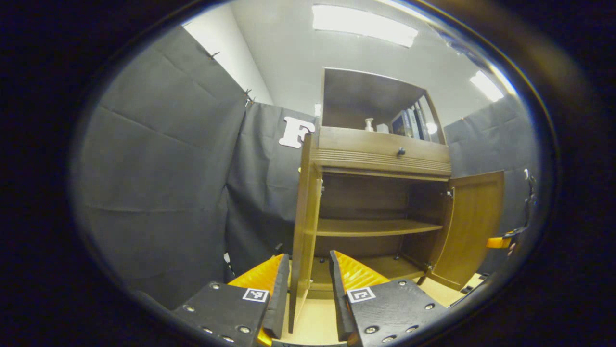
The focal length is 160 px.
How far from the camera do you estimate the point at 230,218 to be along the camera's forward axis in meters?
0.887

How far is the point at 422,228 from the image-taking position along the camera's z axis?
41.1 cm

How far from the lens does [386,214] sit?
71.5cm

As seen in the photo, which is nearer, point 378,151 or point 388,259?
point 378,151

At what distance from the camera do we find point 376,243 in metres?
0.701

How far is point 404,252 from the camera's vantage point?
65.6 centimetres

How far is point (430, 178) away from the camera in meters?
0.361

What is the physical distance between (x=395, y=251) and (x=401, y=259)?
103 mm

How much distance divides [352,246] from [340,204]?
27.4 cm

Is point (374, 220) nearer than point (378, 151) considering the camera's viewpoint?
No

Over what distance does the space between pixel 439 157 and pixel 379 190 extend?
0.380 metres

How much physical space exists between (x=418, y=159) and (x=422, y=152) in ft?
0.137

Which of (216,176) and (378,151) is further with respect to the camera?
(216,176)

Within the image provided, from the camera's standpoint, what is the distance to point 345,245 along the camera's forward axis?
26.88 inches

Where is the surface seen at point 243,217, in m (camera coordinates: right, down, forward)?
(-0.411, 0.314, 0.900)

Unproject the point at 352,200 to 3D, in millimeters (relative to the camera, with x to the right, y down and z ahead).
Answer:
(213, 138, 702)

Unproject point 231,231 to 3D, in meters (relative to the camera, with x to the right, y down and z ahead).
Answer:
(-0.506, 0.427, 0.877)

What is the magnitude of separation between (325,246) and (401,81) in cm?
100.1

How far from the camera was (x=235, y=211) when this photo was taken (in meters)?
0.898

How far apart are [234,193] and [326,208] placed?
1.976 feet

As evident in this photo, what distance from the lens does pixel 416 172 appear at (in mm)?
360
